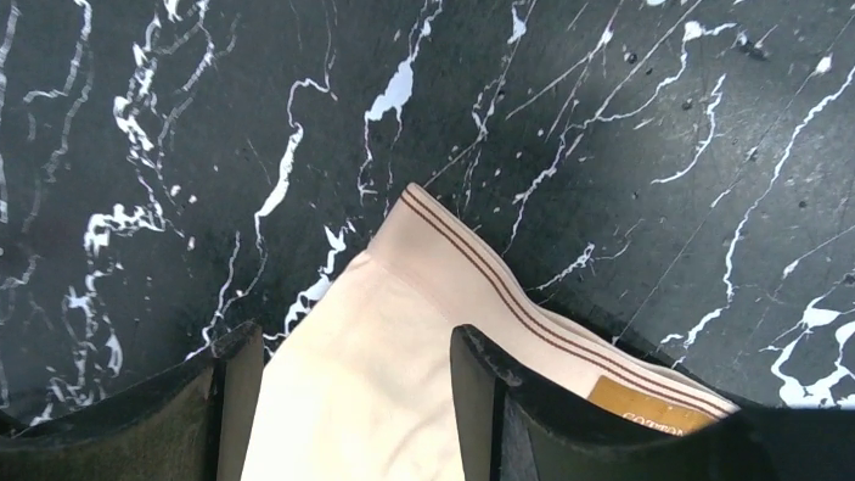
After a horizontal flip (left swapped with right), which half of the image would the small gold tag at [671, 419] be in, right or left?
Left.

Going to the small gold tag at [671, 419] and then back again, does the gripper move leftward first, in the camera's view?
No.

